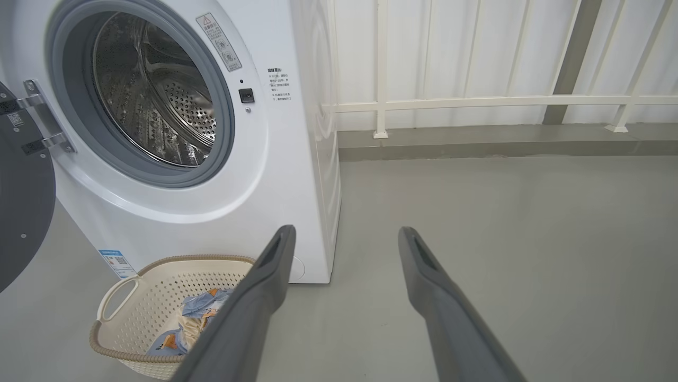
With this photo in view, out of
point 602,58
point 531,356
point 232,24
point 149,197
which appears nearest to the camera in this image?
point 232,24

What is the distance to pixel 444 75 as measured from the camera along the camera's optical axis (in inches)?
44.00

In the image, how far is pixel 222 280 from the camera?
583 mm

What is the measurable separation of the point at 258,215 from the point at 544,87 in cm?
129.9

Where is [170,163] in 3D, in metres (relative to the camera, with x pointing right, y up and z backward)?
(-0.345, 0.059, -0.540)

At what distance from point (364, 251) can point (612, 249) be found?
636mm

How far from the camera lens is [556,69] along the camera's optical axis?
1.057 metres

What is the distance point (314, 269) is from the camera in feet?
1.914

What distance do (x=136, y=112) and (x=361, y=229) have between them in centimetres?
63.5

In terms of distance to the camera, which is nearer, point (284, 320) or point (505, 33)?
point (284, 320)

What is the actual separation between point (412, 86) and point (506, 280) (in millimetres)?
876

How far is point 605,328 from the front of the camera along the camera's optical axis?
1.566 feet

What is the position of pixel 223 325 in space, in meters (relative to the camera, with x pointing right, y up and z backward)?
(-0.027, -0.031, -0.061)

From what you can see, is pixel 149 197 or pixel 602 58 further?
pixel 602 58

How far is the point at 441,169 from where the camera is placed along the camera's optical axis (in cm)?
108.8

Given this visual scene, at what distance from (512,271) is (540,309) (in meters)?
0.103

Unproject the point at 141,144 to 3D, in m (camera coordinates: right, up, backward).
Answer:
(-0.414, 0.101, -0.547)

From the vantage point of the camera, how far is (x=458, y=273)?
0.626 m

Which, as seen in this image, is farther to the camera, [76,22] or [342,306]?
[342,306]

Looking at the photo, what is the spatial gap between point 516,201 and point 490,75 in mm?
578

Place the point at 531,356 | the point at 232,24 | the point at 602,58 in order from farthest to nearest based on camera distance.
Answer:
the point at 602,58, the point at 531,356, the point at 232,24

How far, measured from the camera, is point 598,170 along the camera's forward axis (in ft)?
3.180

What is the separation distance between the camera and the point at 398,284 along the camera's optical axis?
61.4cm
